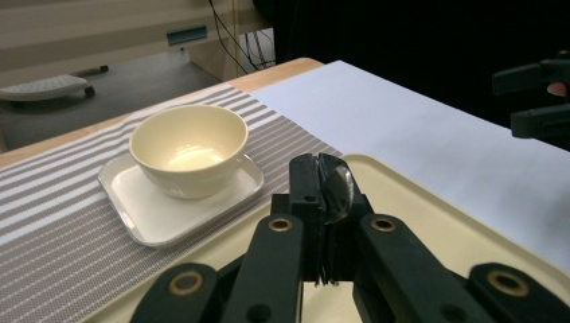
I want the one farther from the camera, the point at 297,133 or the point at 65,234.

point at 297,133

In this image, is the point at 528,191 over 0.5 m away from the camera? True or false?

False

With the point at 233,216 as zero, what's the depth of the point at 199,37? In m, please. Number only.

1.171

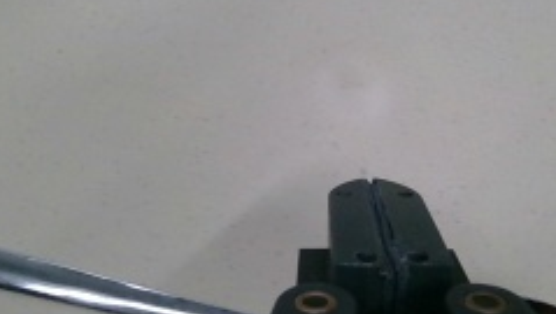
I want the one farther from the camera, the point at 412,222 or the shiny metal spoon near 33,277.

shiny metal spoon near 33,277

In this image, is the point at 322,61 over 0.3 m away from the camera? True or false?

False

